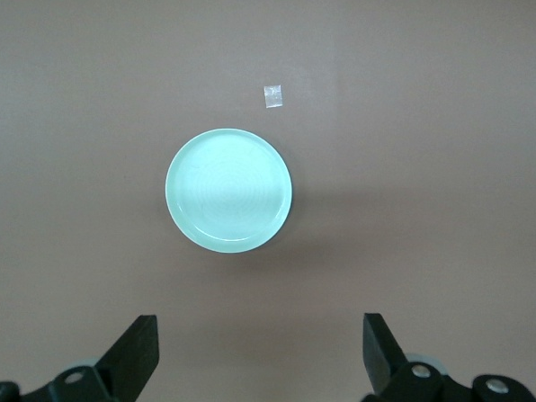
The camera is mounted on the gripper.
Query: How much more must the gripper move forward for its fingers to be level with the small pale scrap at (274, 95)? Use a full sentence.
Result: Ignoring sideways offset, the small pale scrap at (274, 95) is ahead of the fingertips along the gripper's axis by 35 cm.
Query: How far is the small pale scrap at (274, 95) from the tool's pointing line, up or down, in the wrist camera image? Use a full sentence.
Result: To line the gripper up with the small pale scrap at (274, 95) in its own frame, it must move 17 cm up.
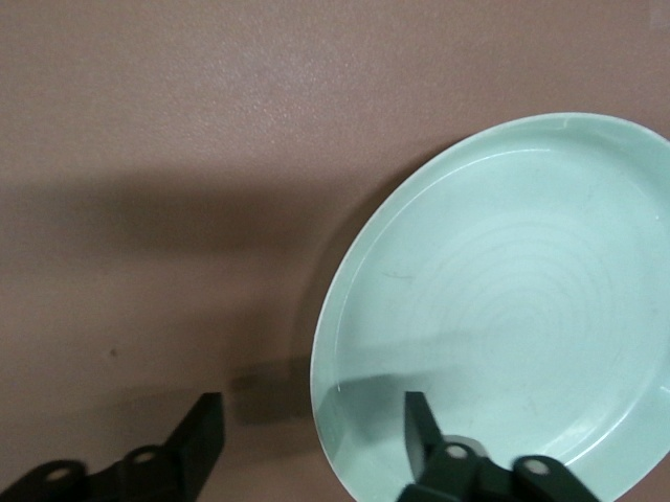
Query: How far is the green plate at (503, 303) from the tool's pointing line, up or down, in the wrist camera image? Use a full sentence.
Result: To line the gripper up with the green plate at (503, 303) in its own frame, it must move 4 cm up.
